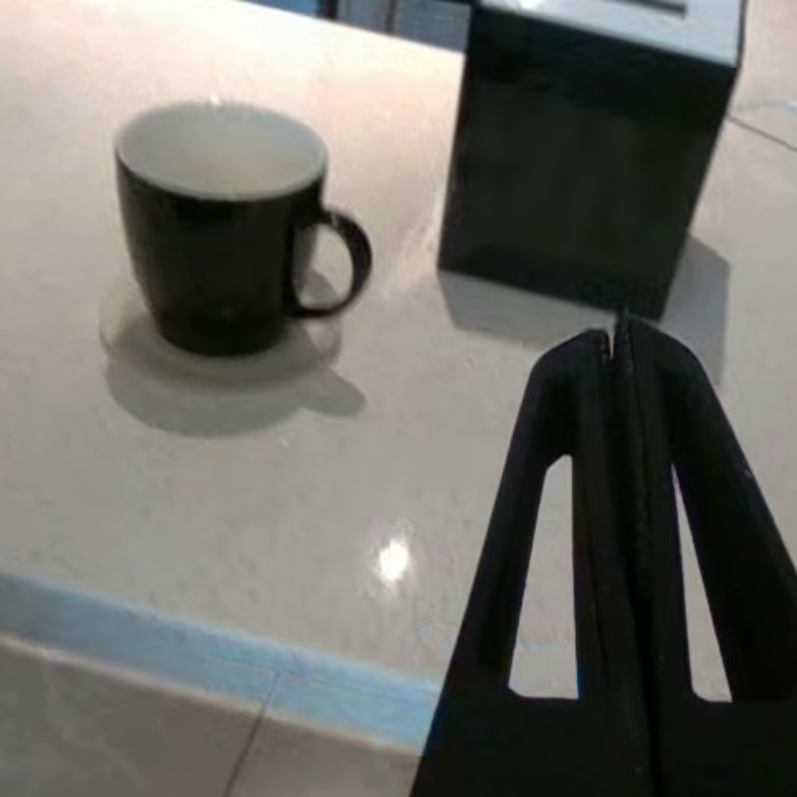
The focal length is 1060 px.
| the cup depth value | 441 mm |
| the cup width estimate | 99 mm |
